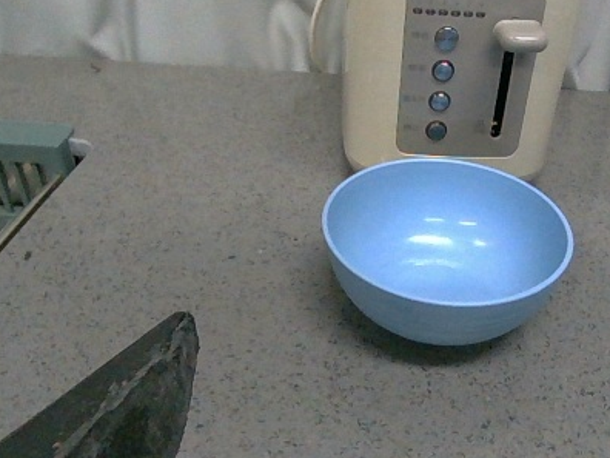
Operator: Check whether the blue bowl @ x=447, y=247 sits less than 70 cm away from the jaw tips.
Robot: yes
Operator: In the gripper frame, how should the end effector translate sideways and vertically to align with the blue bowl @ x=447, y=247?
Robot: right 28 mm; down 150 mm
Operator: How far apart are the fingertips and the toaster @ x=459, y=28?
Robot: around 322 mm
